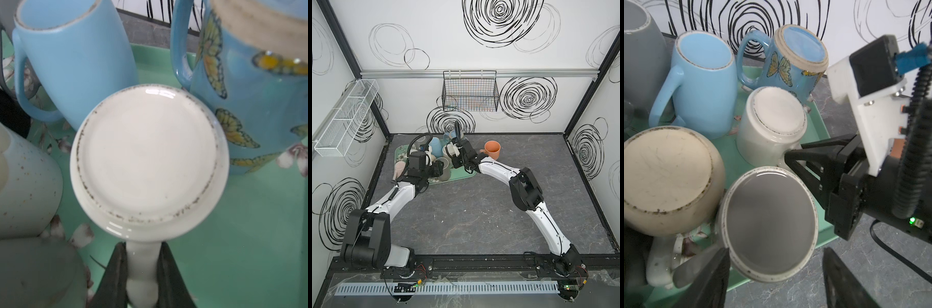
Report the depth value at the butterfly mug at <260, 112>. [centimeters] 9
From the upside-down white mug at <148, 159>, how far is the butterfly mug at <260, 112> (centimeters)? 6
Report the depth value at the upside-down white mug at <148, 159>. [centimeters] 8
